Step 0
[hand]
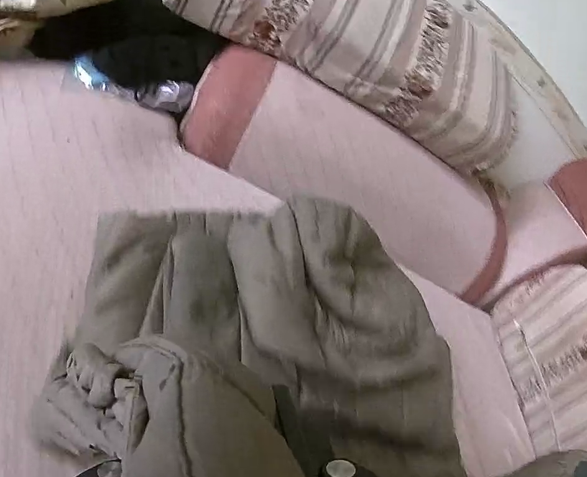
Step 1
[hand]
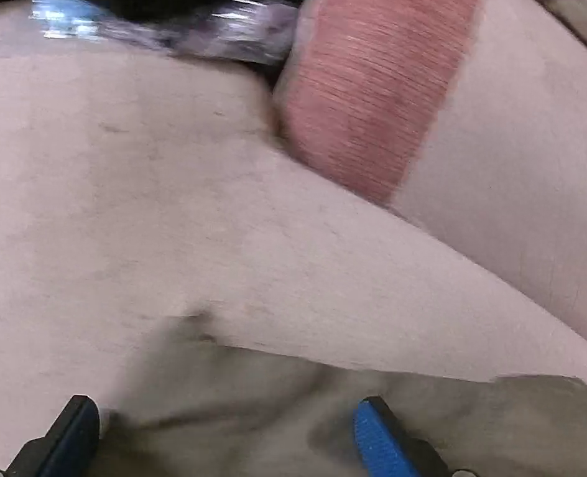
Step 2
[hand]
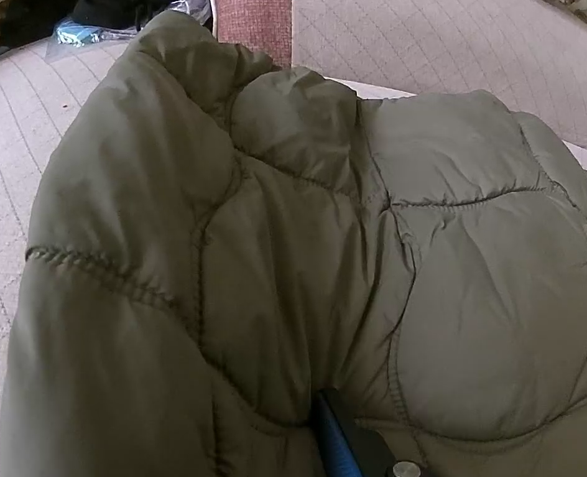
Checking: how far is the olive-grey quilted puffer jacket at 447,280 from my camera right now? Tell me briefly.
It's about 14.0 centimeters away.
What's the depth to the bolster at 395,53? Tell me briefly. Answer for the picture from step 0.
That's 65.6 centimeters.
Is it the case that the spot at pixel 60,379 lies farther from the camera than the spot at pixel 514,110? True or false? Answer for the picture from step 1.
False.
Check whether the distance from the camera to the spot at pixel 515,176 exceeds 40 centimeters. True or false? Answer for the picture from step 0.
True.
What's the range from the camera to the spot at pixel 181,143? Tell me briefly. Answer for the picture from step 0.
The depth is 68.4 centimeters.
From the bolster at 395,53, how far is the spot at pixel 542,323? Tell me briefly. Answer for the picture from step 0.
Around 69.1 centimeters, point to point.
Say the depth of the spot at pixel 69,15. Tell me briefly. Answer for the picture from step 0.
Roughly 56.9 centimeters from the viewpoint.
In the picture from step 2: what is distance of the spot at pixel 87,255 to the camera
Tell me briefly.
7.8 centimeters or so.
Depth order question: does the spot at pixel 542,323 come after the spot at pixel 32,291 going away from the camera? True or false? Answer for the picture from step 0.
True.
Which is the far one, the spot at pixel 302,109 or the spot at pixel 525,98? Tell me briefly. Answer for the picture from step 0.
the spot at pixel 525,98
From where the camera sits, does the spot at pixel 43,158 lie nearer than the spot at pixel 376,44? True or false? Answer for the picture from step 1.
True.
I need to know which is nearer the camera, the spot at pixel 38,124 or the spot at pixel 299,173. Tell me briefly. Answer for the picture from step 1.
The spot at pixel 38,124 is the nearer one.
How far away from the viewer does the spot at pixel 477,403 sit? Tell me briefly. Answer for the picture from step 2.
11.3 centimeters, roughly.
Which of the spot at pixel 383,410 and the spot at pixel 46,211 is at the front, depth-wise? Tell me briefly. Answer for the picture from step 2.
The spot at pixel 46,211 is closest.
